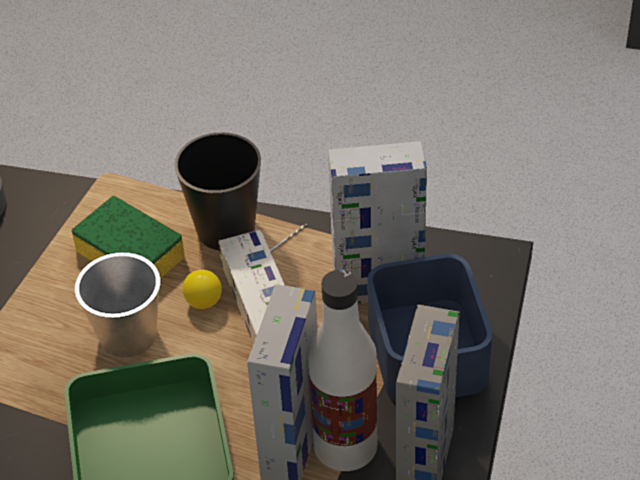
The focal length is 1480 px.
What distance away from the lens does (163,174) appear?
103.11 inches

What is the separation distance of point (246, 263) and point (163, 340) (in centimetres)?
11.5

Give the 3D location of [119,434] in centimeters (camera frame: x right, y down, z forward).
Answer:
(-19.1, 18.5, 140.6)

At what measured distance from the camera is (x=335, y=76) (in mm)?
2783

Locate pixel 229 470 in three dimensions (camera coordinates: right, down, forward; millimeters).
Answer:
(-82, 208, 1330)

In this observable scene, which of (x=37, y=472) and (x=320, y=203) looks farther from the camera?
(x=320, y=203)

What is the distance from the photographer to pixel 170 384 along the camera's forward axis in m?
1.445

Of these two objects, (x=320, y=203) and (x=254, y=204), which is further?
(x=320, y=203)

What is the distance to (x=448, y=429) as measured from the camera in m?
1.351

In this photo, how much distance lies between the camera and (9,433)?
141.6 cm

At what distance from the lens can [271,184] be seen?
2592 millimetres

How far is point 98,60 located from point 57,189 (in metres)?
1.241

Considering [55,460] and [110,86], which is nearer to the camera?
[55,460]

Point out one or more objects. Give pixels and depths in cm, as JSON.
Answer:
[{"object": "bottle", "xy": [343, 379], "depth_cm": 127.1}, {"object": "cup", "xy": [120, 294], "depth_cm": 149.2}]

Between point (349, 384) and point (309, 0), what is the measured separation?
1772 millimetres

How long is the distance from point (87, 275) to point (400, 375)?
0.380m

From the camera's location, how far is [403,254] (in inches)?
57.56

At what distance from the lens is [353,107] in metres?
2.722
